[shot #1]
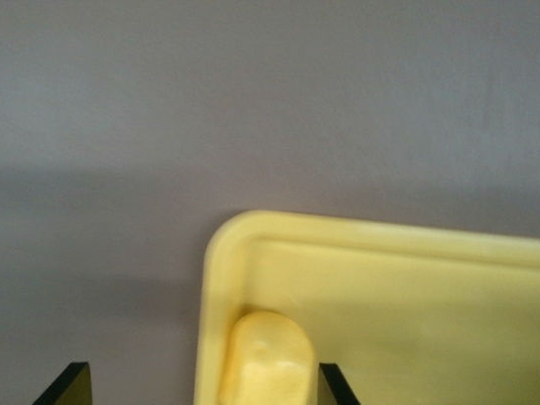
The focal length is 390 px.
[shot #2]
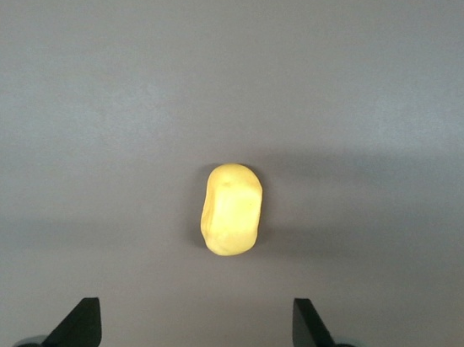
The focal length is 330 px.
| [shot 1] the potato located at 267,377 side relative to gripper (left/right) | Right |
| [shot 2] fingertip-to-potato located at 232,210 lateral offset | Right: 2.4 centimeters |
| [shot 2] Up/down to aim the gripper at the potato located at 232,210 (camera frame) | Up |
